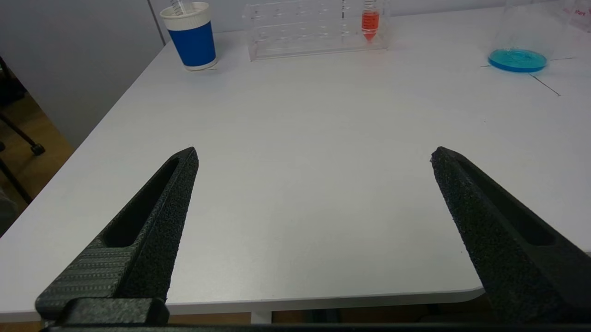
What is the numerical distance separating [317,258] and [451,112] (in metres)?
0.251

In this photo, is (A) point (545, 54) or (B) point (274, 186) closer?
(B) point (274, 186)

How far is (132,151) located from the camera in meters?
0.358

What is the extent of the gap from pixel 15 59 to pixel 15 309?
81.2cm

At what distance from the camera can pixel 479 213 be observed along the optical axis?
88mm

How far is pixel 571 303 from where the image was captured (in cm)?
6.0

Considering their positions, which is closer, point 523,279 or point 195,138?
point 523,279

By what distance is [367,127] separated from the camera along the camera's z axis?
348mm

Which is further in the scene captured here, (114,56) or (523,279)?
(114,56)

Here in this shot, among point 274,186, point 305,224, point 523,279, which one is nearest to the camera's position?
point 523,279

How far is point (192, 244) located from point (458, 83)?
0.391m

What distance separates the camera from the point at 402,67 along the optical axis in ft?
1.498

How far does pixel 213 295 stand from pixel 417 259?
0.152 m

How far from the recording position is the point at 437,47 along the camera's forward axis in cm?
50.1

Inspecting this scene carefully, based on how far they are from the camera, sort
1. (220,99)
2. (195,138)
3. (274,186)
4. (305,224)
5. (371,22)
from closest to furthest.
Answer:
(305,224), (274,186), (195,138), (220,99), (371,22)

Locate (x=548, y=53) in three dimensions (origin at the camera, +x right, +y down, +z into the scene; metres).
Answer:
(0.349, -0.151, 0.403)

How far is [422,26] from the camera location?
0.585m

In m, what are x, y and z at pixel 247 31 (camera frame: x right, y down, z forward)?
(-0.078, -0.231, 0.515)

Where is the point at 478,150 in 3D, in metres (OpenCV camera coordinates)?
(0.190, -0.014, 0.302)

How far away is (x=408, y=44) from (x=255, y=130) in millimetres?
343

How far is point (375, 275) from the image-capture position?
214mm

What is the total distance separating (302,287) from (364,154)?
156 millimetres

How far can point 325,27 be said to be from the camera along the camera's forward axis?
53.6 cm
